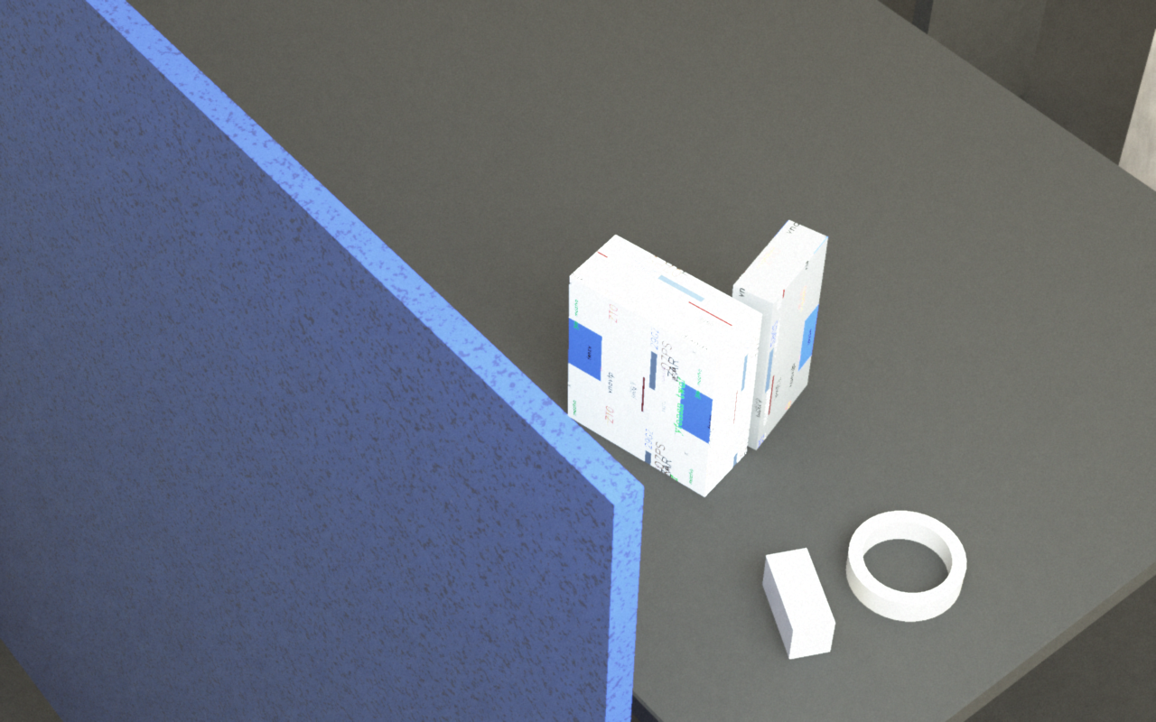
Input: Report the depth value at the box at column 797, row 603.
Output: 1.69 m.
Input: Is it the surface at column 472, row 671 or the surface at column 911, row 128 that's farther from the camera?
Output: The surface at column 911, row 128.
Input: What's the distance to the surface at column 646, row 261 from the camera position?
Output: 1.76 m.
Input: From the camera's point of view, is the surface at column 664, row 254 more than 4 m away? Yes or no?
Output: No.
